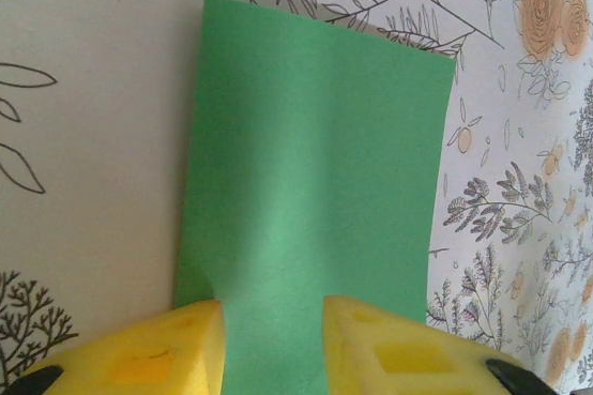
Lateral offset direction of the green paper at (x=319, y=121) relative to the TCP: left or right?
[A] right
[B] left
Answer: [A]
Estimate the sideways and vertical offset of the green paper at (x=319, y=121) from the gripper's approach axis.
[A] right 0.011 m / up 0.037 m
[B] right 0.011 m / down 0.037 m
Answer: [A]
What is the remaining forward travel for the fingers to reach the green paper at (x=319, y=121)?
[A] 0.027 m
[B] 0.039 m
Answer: [A]
